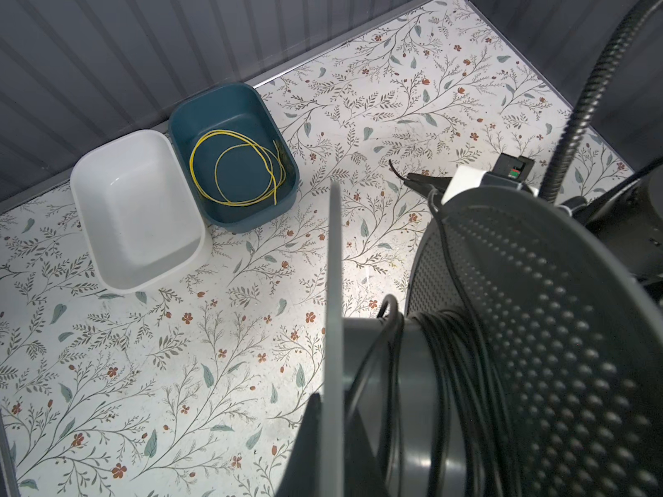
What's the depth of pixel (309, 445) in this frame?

The camera is 0.069 meters from pixel (309, 445).

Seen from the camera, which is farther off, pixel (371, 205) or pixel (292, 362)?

It's pixel (371, 205).

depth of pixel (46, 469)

About 0.387 meters.

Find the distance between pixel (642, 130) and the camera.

It's about 0.542 meters away.

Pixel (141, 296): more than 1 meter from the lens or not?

no

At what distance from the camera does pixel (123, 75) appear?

The depth is 0.469 meters.

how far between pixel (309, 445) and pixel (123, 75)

0.618 meters or so.

